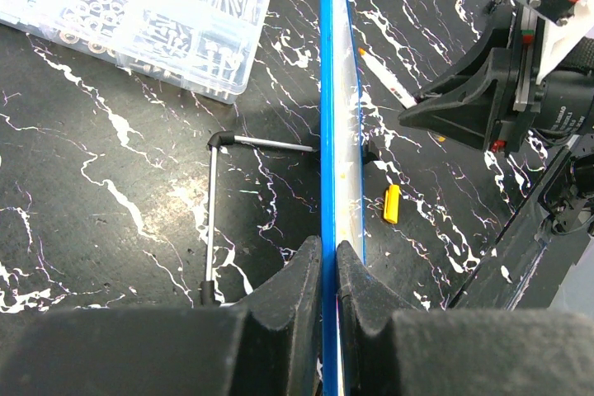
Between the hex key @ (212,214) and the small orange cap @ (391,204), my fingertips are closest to the hex key.
